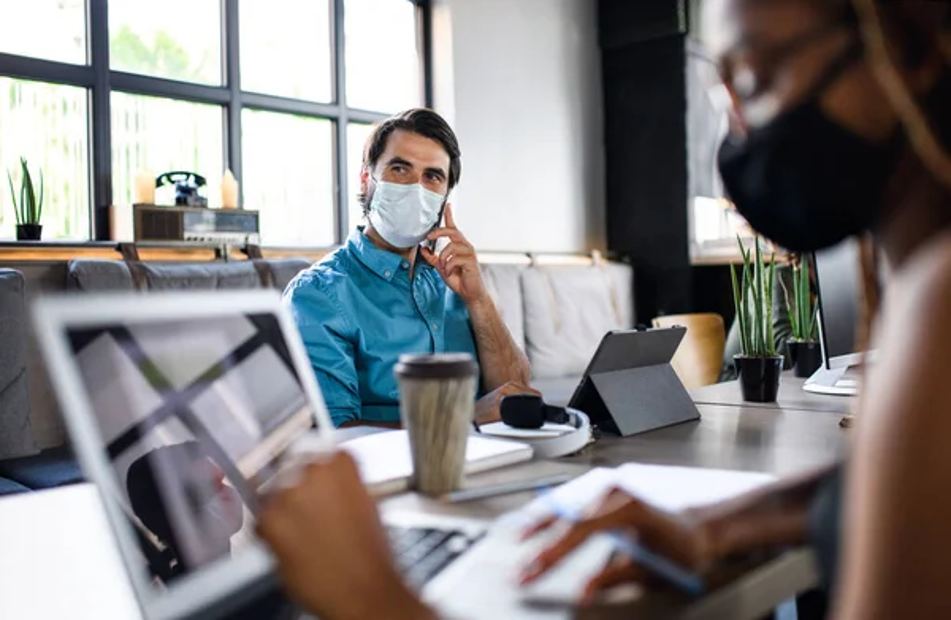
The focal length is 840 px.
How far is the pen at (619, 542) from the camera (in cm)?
61.2
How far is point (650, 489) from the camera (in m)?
0.90
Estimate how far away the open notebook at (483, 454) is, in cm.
101.4
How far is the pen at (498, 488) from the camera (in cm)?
88.2
